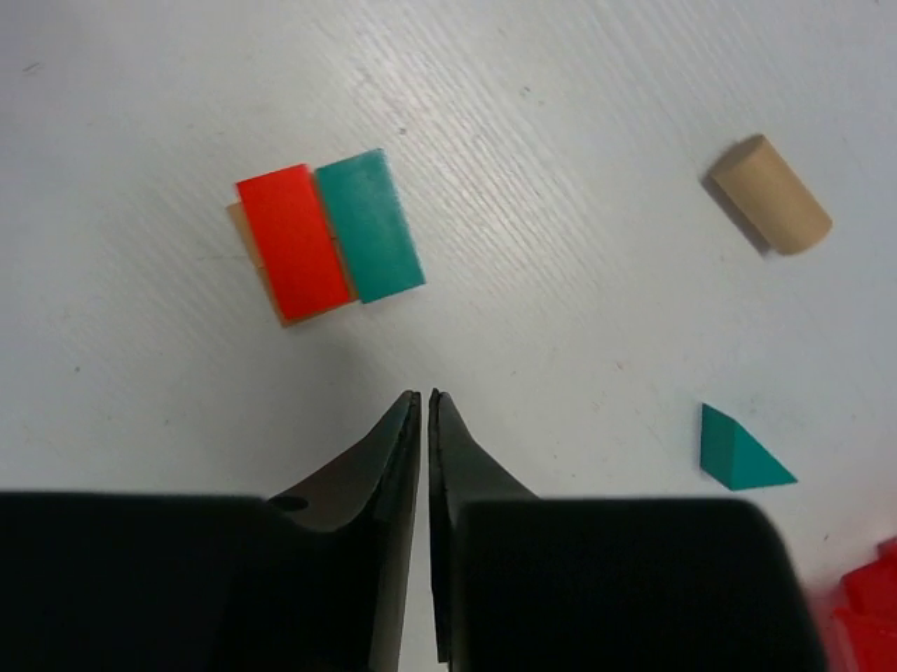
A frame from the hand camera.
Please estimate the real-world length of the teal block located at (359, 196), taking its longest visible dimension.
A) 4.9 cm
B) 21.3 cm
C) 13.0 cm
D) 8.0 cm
A
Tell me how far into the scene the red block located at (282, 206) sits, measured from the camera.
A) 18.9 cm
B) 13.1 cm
A
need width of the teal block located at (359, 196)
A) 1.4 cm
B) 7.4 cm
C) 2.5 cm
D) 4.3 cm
C
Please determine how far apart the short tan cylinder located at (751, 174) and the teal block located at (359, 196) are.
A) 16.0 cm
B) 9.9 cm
A
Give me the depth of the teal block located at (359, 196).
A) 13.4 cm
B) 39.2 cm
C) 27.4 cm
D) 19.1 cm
D
